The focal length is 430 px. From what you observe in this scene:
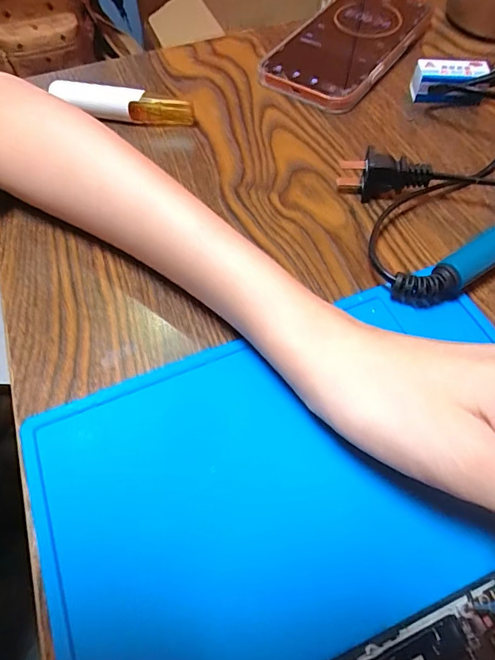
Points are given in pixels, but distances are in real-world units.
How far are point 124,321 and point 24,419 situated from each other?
65mm

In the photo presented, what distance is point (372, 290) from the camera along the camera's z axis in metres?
0.228

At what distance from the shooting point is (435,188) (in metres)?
0.260

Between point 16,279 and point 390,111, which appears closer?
point 16,279

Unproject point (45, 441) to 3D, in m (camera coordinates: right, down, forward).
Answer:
(-0.091, 0.050, 0.192)

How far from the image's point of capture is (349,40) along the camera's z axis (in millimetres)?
359

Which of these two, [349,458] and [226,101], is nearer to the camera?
[349,458]

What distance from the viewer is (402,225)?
258 mm

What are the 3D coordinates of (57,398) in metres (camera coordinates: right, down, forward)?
(-0.091, 0.033, 0.203)

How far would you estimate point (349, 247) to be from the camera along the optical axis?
25.0 centimetres

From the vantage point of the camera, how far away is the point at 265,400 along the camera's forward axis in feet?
0.667

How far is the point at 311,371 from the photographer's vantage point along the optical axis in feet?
0.533

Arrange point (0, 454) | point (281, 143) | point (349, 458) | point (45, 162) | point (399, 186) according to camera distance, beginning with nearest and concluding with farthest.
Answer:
point (349, 458), point (45, 162), point (399, 186), point (281, 143), point (0, 454)

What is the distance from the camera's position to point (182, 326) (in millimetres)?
223

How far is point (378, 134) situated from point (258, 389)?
0.689 ft

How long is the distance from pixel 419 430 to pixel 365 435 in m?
0.018

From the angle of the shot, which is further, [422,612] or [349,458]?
[349,458]

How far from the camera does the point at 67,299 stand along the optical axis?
232 millimetres

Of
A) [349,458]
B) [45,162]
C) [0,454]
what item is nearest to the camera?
[349,458]

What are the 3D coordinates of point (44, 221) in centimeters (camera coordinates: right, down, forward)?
(-12.4, -6.6, 25.7)

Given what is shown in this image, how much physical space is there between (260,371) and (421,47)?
327 mm

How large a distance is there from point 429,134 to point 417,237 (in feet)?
0.330

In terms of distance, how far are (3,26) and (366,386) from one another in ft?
3.036
